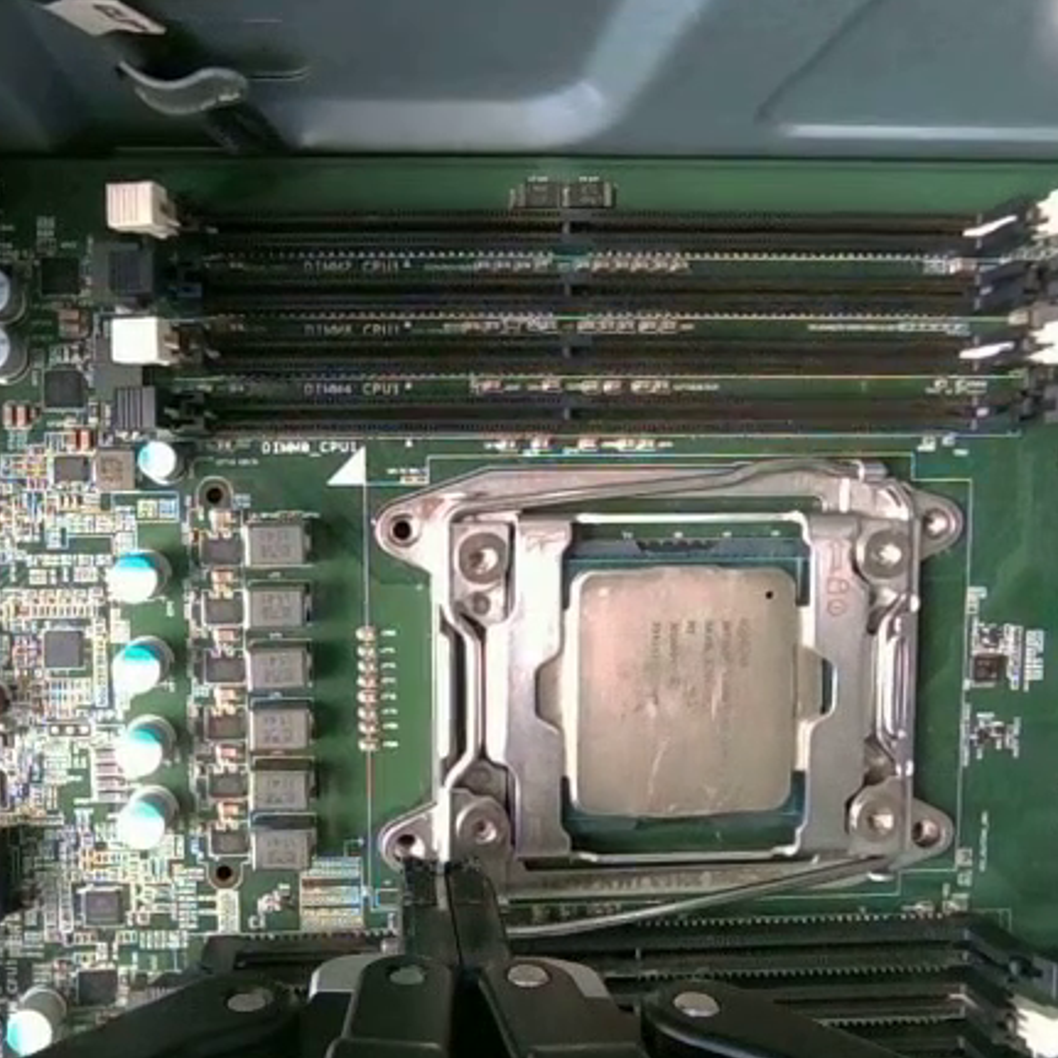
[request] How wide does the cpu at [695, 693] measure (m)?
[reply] Measured across, the cpu at [695, 693] comes to 0.040m.
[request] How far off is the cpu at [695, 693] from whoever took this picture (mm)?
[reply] The cpu at [695, 693] is at a depth of 166mm.
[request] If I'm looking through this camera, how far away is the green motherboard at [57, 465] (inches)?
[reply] The depth of the green motherboard at [57, 465] is 6.6in.
